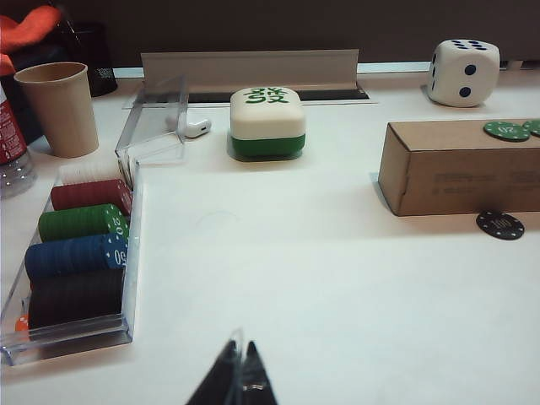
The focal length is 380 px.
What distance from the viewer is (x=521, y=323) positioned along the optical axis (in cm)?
25.7

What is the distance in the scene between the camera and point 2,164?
0.362 meters

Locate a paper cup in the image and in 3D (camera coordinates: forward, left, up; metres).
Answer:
[59,105], at (0.415, 0.234, 0.106)

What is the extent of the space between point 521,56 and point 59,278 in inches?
32.22

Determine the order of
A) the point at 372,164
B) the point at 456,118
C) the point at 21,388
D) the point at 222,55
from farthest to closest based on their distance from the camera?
the point at 222,55 > the point at 456,118 > the point at 372,164 > the point at 21,388

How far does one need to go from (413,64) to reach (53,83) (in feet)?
1.957

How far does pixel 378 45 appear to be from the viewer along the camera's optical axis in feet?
2.250

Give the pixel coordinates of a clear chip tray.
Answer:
[84,332]

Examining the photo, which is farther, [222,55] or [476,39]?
[476,39]

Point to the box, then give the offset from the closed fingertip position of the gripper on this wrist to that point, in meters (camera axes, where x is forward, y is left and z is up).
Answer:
[456, 169], offset (0.237, -0.164, 0.068)

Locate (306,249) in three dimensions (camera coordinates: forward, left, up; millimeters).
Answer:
(319, -25, -38)

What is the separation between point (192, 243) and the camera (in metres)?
0.326

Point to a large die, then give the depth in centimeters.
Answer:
(463, 72), 54.9 centimeters

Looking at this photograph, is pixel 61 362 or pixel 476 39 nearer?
pixel 61 362

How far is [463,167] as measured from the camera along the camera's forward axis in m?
0.331

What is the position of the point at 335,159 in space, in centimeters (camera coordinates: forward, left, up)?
(44.6, -6.8, 5.1)

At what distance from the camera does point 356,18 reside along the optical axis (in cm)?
65.7

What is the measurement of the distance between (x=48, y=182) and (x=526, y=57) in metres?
0.808

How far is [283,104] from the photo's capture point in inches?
16.80

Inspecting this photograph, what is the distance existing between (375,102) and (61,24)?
49.1 centimetres

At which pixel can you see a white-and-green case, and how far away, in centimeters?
(267, 123), 41.6 centimeters

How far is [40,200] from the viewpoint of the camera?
0.381 m
